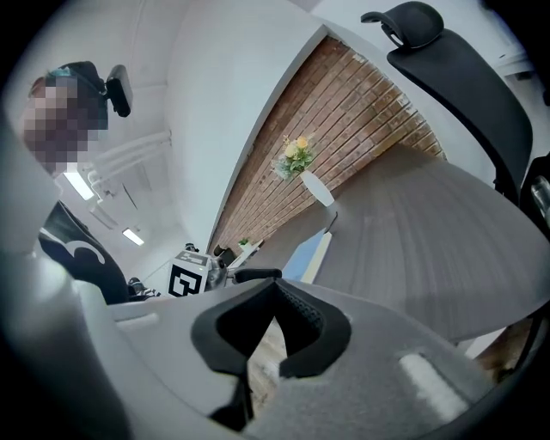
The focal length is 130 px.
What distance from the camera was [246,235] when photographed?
6.050 feet

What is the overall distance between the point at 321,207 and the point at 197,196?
1.847 meters

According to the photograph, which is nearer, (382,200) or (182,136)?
(382,200)

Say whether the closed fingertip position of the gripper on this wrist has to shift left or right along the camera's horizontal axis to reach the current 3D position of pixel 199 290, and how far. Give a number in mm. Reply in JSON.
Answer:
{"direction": "left", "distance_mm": 101}

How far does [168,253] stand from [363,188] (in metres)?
5.128

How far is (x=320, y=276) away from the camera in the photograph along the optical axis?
249mm

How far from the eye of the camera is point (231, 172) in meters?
1.094

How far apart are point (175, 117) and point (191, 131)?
447 millimetres

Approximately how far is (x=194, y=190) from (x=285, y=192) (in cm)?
148.4

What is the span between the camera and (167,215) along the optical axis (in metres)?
3.222

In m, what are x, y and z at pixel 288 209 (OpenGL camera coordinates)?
(0.110, 0.069, -1.133)

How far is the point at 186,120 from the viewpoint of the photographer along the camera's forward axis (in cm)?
106.1

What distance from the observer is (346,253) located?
244mm

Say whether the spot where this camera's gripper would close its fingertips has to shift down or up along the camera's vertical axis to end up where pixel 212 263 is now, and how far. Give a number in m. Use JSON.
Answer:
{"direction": "down", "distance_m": 0.031}

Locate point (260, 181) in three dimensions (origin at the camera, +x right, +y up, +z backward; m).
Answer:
(-0.134, 0.319, -1.142)

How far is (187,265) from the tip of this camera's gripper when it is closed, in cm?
13.2

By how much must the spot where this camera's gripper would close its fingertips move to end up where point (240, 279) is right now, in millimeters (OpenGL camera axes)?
(-63, -70, -130)

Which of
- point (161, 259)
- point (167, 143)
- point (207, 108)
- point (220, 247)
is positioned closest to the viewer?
point (207, 108)

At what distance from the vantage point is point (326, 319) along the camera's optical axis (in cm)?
4.9

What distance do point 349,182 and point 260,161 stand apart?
70.2 centimetres

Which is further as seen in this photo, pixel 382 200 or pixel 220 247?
pixel 220 247

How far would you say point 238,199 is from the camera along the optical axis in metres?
1.475

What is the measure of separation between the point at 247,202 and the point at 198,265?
128.0 cm

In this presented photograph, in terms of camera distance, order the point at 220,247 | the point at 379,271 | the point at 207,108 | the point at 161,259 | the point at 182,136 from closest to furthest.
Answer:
the point at 379,271 < the point at 207,108 < the point at 182,136 < the point at 220,247 < the point at 161,259

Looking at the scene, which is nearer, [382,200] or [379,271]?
[379,271]

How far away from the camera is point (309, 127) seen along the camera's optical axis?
27.06 inches

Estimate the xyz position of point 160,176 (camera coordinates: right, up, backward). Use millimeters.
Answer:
(-2330, 819, -2049)
